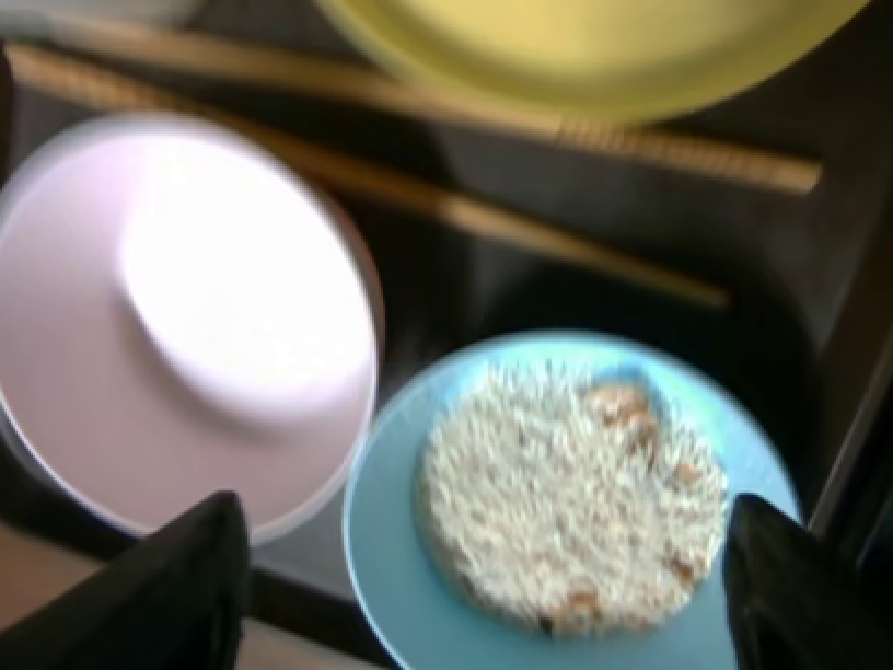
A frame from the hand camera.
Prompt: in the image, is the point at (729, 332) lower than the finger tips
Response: no

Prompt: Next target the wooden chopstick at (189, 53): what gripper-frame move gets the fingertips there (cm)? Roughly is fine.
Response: left by 9 cm, up by 5 cm, forward by 16 cm

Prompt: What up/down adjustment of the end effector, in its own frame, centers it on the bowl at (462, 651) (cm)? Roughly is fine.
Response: down by 12 cm

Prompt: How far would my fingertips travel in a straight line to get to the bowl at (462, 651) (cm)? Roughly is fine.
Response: approximately 15 cm

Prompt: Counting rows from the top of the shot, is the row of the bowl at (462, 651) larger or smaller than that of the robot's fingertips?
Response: larger

